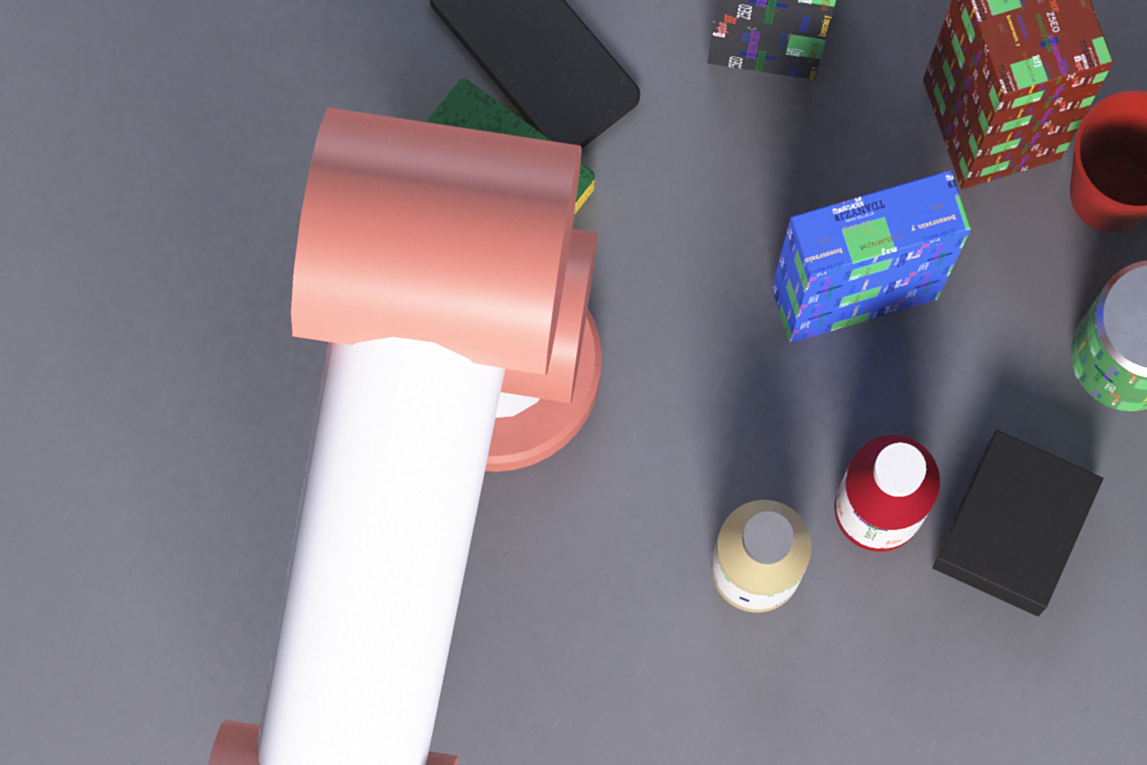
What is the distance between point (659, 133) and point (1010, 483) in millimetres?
323

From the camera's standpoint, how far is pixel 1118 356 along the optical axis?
2.093m

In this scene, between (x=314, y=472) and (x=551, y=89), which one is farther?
(x=551, y=89)

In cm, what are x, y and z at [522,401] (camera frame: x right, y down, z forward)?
(-3.1, 1.2, 213.2)

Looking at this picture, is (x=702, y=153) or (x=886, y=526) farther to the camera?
(x=702, y=153)

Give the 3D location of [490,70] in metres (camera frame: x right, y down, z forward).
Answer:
(-0.054, -0.203, 2.232)

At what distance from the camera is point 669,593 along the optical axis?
2.170m

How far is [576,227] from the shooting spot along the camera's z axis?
2219 mm

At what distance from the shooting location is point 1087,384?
218.1cm

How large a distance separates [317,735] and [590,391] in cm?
63.3

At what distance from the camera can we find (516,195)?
1.465 m

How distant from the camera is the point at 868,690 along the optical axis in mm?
2158

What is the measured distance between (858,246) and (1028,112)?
0.144m

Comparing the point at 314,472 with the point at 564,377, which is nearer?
the point at 314,472

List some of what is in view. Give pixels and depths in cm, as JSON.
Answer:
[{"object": "box", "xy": [869, 256], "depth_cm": 202.9}]

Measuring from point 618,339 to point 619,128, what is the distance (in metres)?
0.141

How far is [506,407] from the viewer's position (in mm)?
2129

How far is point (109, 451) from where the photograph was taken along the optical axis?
2186 mm
